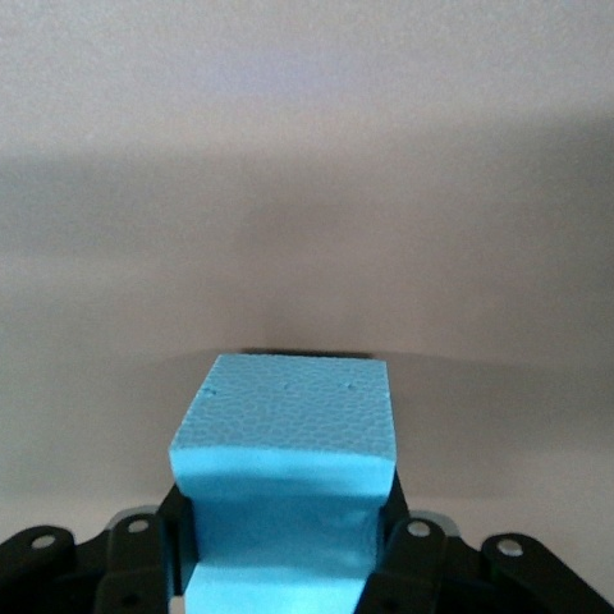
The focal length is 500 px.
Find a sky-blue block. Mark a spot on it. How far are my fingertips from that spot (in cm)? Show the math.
Where the fingertips would meet: pixel (291, 499), depth ≈ 16.4 cm
Sky-blue block: pixel (283, 447), depth ≈ 12.4 cm
Ahead = object depth - fingertip depth = 12.4 - 16.4 = -4.0 cm
Right of the fingertips ≈ 0.1 cm
Down from the fingertips ≈ -2.9 cm
Total distance = √(ahead² + right² + down²) = √((-4.0)² + 0.1² + (-2.9)²) = 4.9 cm
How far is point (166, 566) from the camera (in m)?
0.11
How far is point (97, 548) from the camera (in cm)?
11.6
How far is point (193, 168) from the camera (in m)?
0.15
